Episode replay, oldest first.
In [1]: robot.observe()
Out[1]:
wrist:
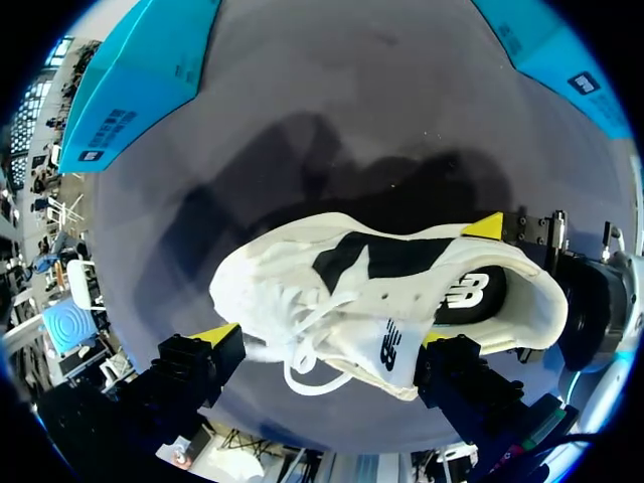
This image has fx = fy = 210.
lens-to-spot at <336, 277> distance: 5.1 in
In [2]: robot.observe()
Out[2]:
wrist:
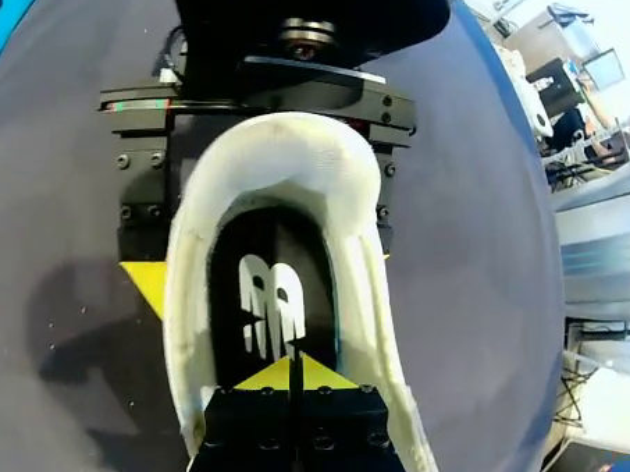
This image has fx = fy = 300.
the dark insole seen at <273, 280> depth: 5.1 in
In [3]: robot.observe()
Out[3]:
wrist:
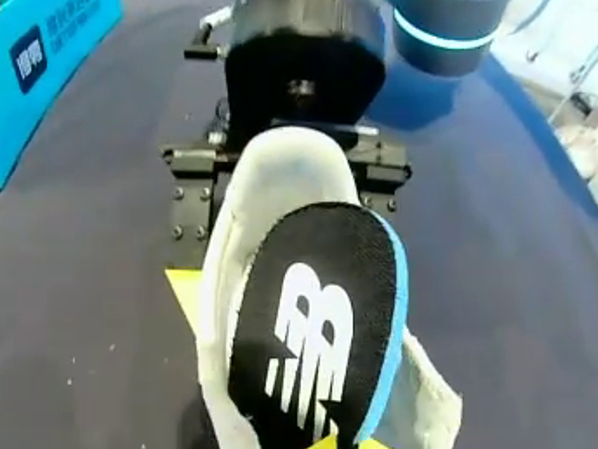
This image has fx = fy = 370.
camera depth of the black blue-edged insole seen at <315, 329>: 4.4 in
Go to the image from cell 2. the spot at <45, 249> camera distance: 4.7 in
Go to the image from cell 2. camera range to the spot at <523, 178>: 11.2 in
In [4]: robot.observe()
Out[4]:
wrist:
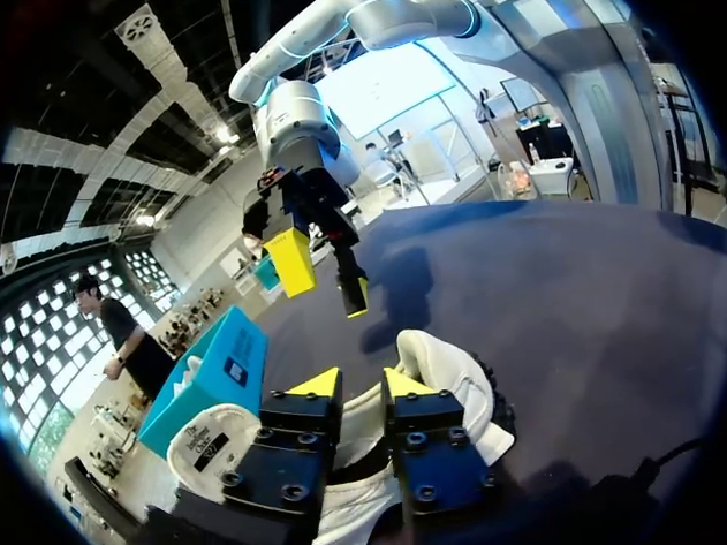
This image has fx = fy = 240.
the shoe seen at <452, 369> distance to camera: 4.9 in
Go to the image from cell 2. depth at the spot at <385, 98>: 4.3 in
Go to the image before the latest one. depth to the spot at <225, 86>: 13.8 in
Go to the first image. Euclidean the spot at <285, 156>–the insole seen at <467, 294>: 8.0 in
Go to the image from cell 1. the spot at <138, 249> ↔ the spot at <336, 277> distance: 13.9 in
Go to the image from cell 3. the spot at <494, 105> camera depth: 16.9 in
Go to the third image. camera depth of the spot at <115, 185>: 10.3 in
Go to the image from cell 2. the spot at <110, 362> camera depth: 5.0 in
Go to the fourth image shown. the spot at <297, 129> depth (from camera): 9.4 in
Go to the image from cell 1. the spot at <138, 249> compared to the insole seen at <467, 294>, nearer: the insole seen at <467, 294>
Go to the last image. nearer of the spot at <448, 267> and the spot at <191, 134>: the spot at <448, 267>
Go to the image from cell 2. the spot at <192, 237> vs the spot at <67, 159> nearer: the spot at <192, 237>
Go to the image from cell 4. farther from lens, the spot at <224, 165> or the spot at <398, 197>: the spot at <224, 165>
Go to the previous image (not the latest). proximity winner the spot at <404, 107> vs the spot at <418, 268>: the spot at <418, 268>
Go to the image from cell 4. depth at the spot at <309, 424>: 2.7 in
